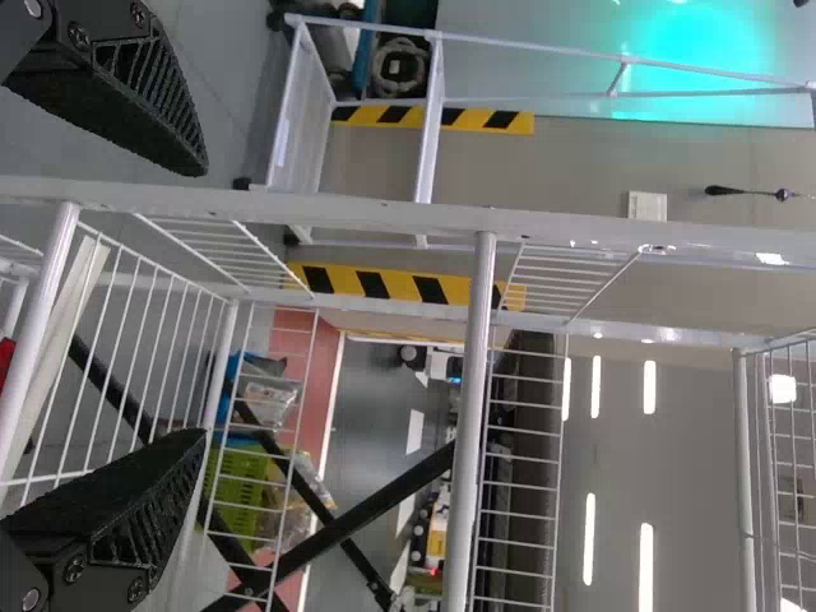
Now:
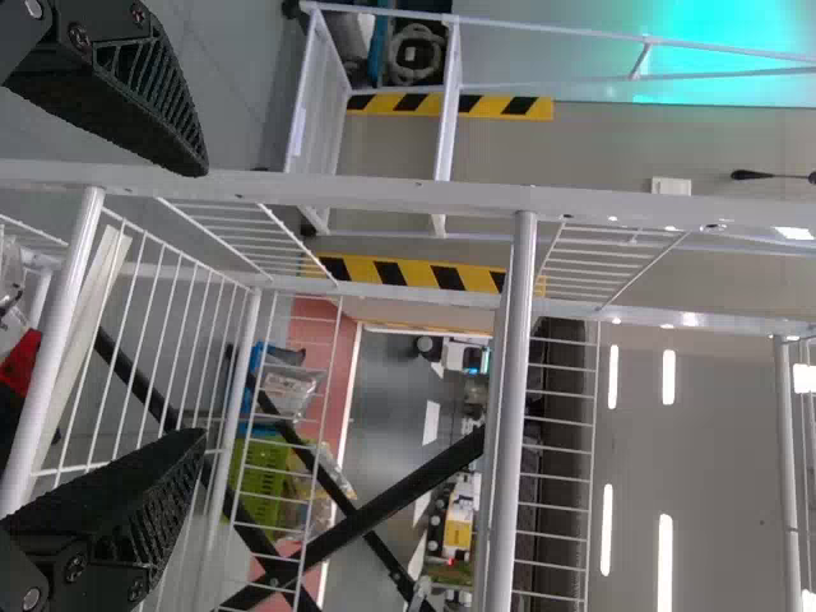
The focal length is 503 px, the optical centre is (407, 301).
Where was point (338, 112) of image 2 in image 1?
[322, 123]
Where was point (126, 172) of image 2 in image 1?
[105, 188]
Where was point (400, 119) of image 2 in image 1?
[384, 130]
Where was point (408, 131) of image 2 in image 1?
[391, 143]
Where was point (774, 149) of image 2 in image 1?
[746, 166]
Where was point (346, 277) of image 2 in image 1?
[326, 288]
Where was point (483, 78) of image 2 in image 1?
[466, 92]
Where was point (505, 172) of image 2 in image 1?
[487, 185]
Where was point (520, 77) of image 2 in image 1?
[502, 91]
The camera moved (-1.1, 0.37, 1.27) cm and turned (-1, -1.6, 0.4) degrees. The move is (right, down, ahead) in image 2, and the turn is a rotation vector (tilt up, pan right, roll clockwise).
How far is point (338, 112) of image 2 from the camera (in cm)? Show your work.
Match in image 1: (322, 123)
Lens distortion: small
With the camera's turn undone = (322, 123) rotated by (1, 1.6, -0.4) degrees = (335, 114)
Shift in x = 335 − 338 = -3 px, too small to triangulate
Estimated depth ≈ 178.0 cm
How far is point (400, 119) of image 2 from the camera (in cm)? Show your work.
Match in image 1: (384, 130)
Lens distortion: small
With the camera's turn undone = (384, 130) rotated by (1, 1.6, -0.4) degrees = (397, 120)
Shift in x = 397 − 400 = -3 px, too small to triangulate
Estimated depth ≈ 176.1 cm
